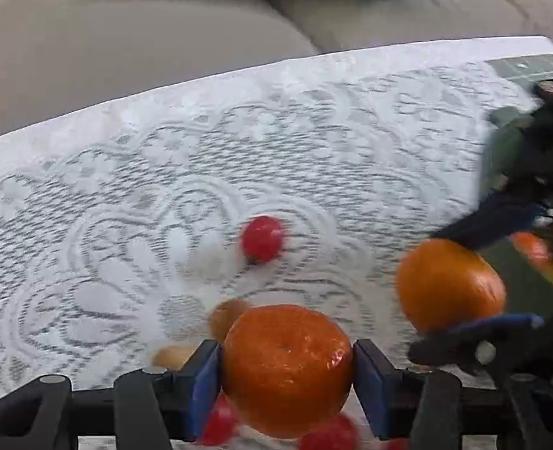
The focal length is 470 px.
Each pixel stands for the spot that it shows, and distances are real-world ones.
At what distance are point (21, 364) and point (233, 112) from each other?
0.29 meters

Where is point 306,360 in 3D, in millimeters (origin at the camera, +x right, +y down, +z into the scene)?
(9, 41, 138)

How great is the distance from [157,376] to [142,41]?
54.0 centimetres

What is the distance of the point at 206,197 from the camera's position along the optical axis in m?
0.36

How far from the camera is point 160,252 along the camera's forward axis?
0.32m

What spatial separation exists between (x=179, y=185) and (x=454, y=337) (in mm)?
266

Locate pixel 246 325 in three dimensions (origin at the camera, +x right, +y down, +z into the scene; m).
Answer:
(-0.010, 0.033, 0.151)

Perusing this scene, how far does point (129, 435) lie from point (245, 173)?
1.021 ft

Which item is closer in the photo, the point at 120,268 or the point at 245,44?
the point at 120,268

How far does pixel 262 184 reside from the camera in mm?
369

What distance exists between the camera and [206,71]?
0.51m

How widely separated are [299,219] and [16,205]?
238mm

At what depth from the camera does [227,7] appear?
0.64 metres

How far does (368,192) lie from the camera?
14.28 inches

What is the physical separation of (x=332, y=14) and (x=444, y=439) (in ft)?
2.21

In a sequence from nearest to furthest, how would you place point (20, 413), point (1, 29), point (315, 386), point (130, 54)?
point (20, 413) → point (315, 386) → point (130, 54) → point (1, 29)

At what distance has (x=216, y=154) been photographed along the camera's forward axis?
0.40 metres

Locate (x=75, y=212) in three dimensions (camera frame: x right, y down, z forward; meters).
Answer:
(-0.159, -0.010, 0.347)

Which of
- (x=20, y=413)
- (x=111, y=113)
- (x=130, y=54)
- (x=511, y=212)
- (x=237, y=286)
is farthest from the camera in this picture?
(x=130, y=54)

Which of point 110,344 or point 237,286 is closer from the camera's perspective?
point 110,344

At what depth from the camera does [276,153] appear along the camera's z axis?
0.40 metres

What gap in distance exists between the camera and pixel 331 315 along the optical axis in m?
0.28
